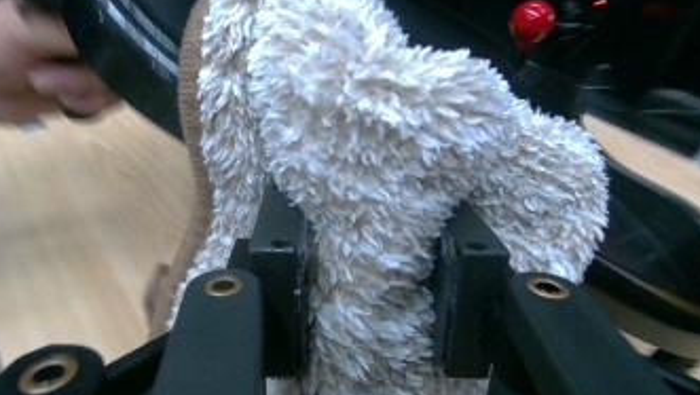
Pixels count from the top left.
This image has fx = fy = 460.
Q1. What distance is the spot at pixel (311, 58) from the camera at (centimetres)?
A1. roughly 9 centimetres

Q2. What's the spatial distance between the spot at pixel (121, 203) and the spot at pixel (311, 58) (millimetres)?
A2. roughly 333 millimetres

